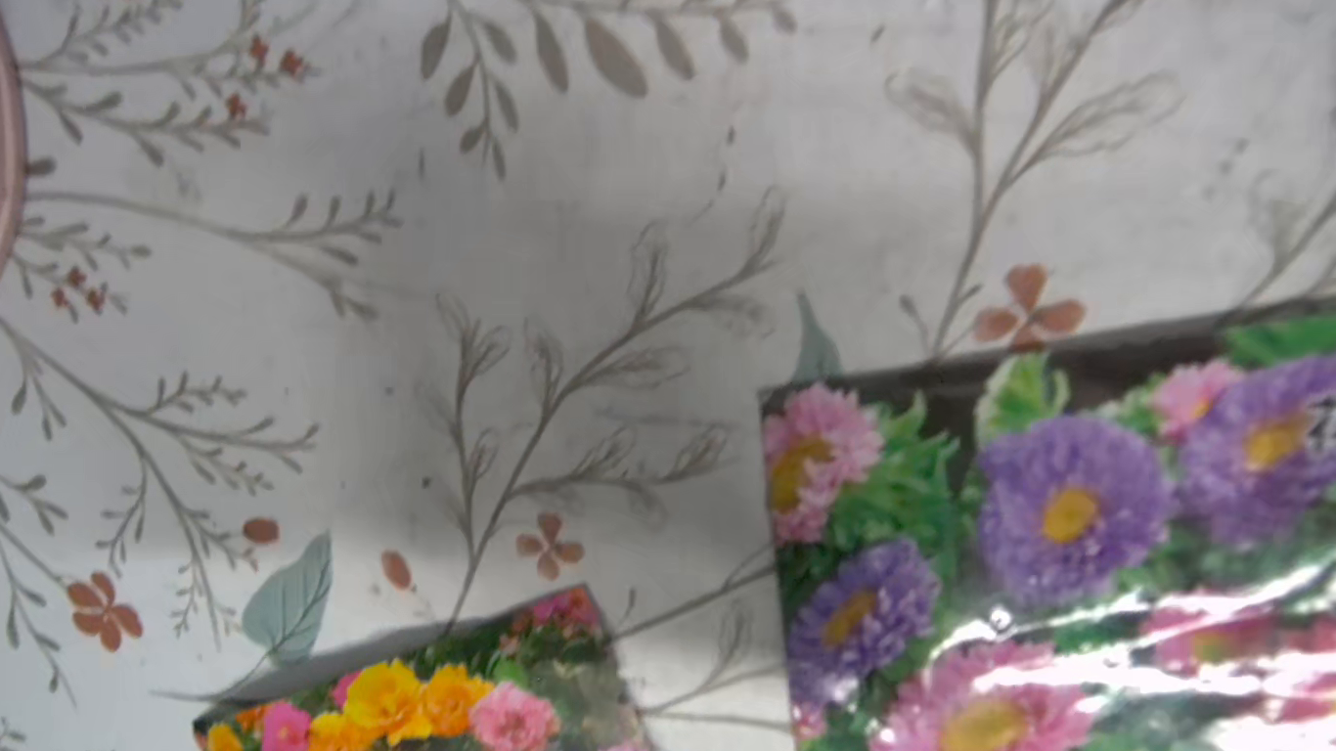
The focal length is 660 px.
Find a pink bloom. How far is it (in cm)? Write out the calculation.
Position in the image: (823, 439)
Edges: (818, 385), (829, 510)
Apparent size = √((829 − 818)² + (510 − 385)²) = 125 px
Physical size ≈ 2.0 cm
Depth = focal length × physical size ÷ apparent size = 660 × 2.0 ÷ 125 = 10.6 cm
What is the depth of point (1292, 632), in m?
0.10
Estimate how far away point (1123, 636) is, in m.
0.11
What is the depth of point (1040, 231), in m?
0.10
